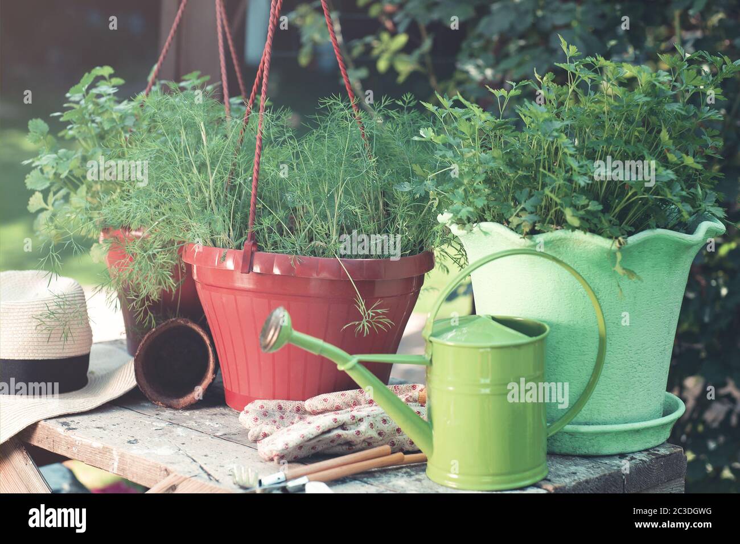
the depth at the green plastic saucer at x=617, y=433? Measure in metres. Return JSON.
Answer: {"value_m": 1.137}
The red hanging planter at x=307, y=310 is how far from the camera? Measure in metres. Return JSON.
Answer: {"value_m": 1.215}
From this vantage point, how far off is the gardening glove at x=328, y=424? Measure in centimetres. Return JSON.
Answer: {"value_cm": 112.9}
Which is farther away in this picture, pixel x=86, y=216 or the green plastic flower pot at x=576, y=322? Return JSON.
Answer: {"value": "pixel x=86, y=216"}
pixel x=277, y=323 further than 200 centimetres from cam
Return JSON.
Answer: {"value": false}
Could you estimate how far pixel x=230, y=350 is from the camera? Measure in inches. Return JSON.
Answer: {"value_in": 50.2}
